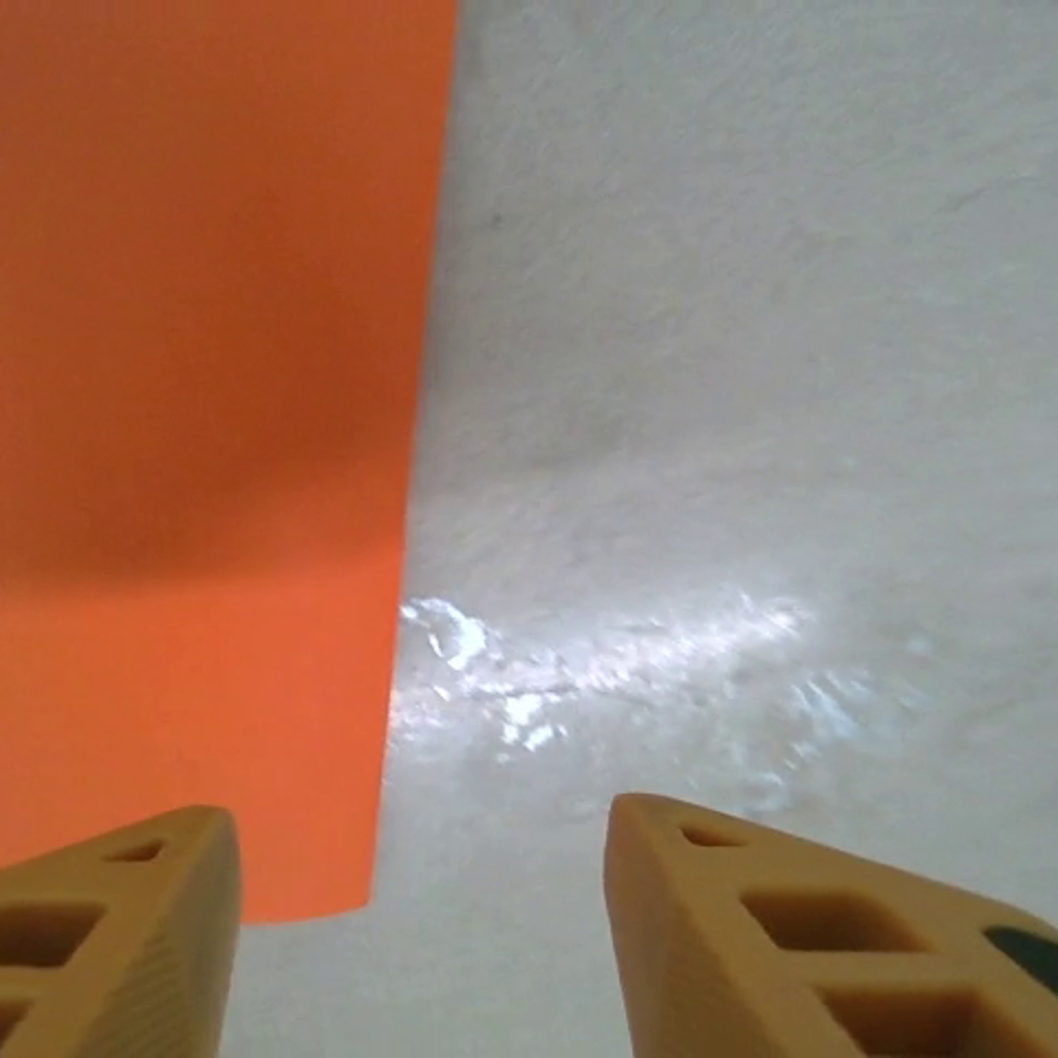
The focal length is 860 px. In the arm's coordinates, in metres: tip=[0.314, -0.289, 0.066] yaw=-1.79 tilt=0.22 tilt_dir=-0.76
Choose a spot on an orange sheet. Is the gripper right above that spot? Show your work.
Orange sheet: at (71, 265)
Going straight down, the gripper lands at: (381, 653)
Gap right in the picture ≈ -0.043 m
Gap up in the picture ≈ 0.061 m
Picture right, in the arm's axes = (cos(yaw), sin(yaw)) = (cos(-1.79), sin(-1.79)) = (-0.217, -0.976)
Picture up, in the arm's axes = (-sin(yaw), cos(yaw)) = (0.976, -0.217)
Move = gap right × picture right + gap up × picture up = -0.043 × (-0.217, -0.976) + 0.061 × (0.976, -0.217) = (0.069, 0.029) m
Goal = tip + move = (0.314, -0.289) + (0.069, 0.029) = (0.383, -0.260) m
Length of the move = √(0.069² + 0.029²) = 0.075 m
Lined up (within 0.02 m)? 0.075 ≥ 0.02, so no
